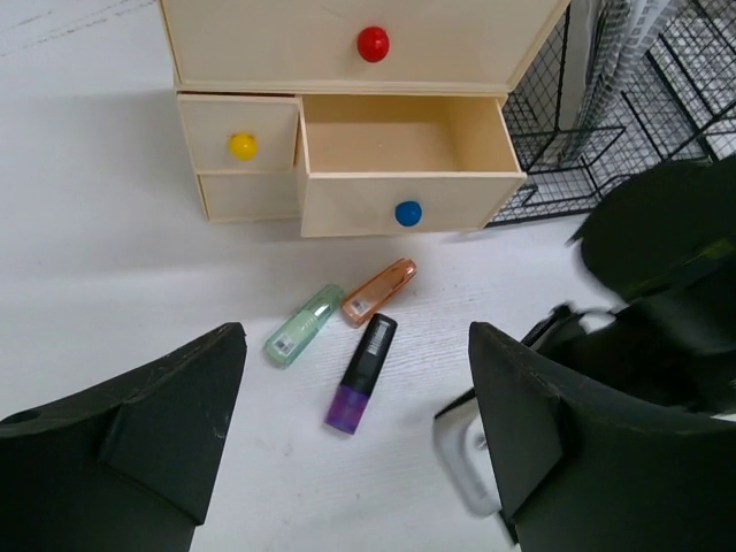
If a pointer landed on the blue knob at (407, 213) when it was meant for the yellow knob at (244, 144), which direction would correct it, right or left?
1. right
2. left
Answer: 2. left
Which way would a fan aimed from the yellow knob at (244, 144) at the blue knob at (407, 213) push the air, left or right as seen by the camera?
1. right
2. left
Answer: 1. right
